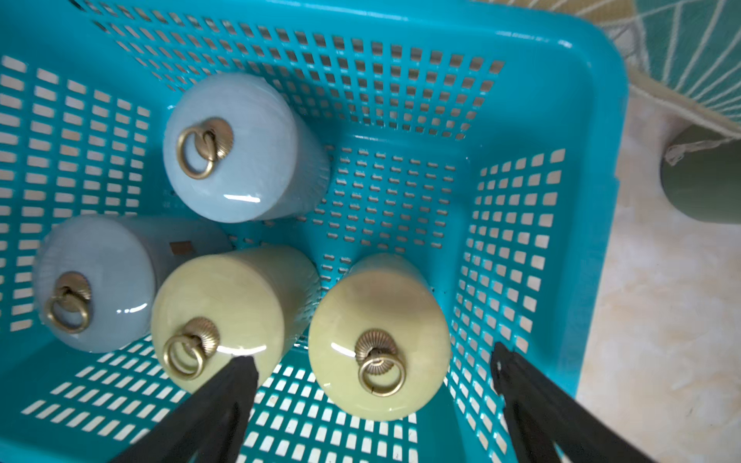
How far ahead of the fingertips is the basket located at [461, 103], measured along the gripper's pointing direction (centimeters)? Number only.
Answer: 12.5
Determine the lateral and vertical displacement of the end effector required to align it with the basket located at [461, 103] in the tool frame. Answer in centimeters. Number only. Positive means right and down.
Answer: +5.8, -8.0
